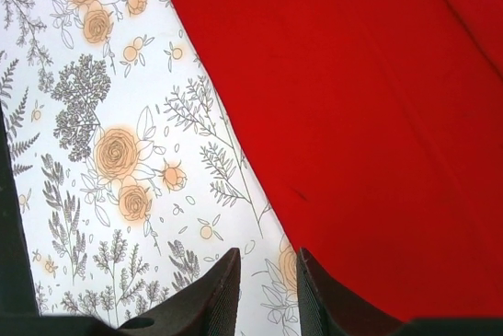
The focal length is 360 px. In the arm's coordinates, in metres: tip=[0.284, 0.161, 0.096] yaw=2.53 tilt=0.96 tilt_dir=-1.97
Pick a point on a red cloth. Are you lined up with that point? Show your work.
Red cloth: pixel (397, 119)
Where the gripper would land, going straight down: (307, 248)
Offset right in the image ≈ 0.055 m
Offset up in the image ≈ 0.076 m
Image right, in the arm's axes = (cos(yaw), sin(yaw)) = (cos(2.53), sin(2.53)) = (-0.819, 0.574)
Image up, in the arm's axes = (-sin(yaw), cos(yaw)) = (-0.574, -0.819)
Move = offset right * image right + offset up * image up = 0.055 * (-0.819, 0.574) + 0.076 * (-0.574, -0.819) = (-0.089, -0.031) m
Target = tip + move = (0.284, 0.161) + (-0.089, -0.031) = (0.195, 0.130) m
Length of the move = sqrt((-0.089)^2 + (-0.031)^2) = 0.094 m
Lined up (within 0.02 m)? 0.094 >= 0.02, so no
